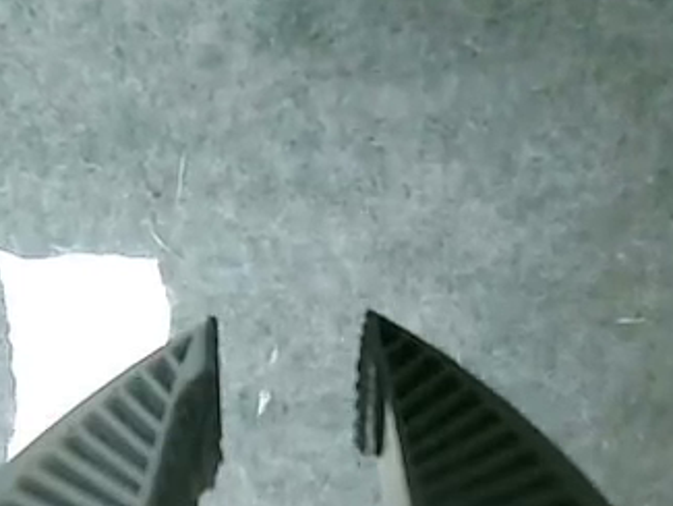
(1) If you stretched a string from the surface at (249, 305) straight to the surface at (406, 135), how long would it be?
Solution: 0.048 m
(2) Give the depth of the surface at (25, 258) relative to the camera.
Solution: 0.189 m
(3) Checking: how far is the surface at (249, 83) from my camera right now?
Solution: 0.181 m
(4) For my depth test, please say which of the surface at (491, 480) and the surface at (406, 135) is the farther object.
Solution: the surface at (406, 135)
(5) What's the spatial distance between the surface at (191, 44) and the surface at (249, 83)?
Solution: 0.014 m
